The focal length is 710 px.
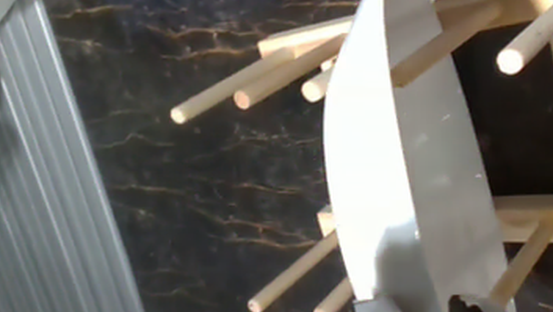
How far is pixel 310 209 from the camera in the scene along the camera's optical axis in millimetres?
481

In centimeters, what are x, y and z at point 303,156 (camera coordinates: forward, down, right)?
(46.4, 0.0, 1.7)

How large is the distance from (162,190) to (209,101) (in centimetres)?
23.6

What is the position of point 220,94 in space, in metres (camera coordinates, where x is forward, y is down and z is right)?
(0.354, -0.030, -0.028)

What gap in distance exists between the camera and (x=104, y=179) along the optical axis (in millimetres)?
616

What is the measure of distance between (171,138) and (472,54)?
0.254 m

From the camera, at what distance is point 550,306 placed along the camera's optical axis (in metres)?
0.398

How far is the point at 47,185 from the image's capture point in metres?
0.678

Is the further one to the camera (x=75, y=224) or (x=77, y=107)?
(x=75, y=224)

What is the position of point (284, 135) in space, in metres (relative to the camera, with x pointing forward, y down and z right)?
(0.466, -0.013, 0.005)

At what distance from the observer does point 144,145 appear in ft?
1.841

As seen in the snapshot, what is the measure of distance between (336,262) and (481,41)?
0.198 metres

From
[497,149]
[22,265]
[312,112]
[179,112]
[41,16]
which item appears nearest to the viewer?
[179,112]

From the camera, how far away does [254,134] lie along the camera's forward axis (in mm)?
483

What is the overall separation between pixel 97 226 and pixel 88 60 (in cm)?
16.8

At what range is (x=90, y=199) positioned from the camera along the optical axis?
2.113ft

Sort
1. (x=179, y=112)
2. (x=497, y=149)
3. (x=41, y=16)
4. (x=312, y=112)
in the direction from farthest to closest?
(x=41, y=16), (x=312, y=112), (x=497, y=149), (x=179, y=112)

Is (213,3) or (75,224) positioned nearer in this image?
(213,3)

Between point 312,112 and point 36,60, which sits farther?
point 36,60

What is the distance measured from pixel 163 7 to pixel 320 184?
0.524ft

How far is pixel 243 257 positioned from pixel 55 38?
230 mm

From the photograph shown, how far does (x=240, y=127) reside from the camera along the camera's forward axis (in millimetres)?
487

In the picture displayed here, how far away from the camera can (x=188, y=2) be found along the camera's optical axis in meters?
0.468
